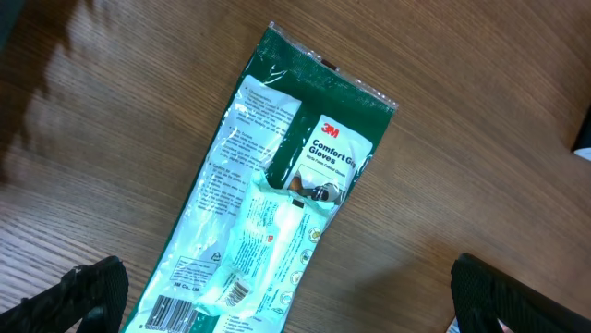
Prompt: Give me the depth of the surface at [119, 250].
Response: Looks like 249 millimetres.

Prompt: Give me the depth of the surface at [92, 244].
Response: Looks like 243 millimetres.

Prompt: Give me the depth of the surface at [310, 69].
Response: Looks like 254 millimetres.

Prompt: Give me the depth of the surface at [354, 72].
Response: Looks like 279 millimetres.

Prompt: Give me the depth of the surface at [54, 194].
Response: Looks like 231 millimetres.

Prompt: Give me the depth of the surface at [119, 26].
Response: Looks like 227 millimetres.

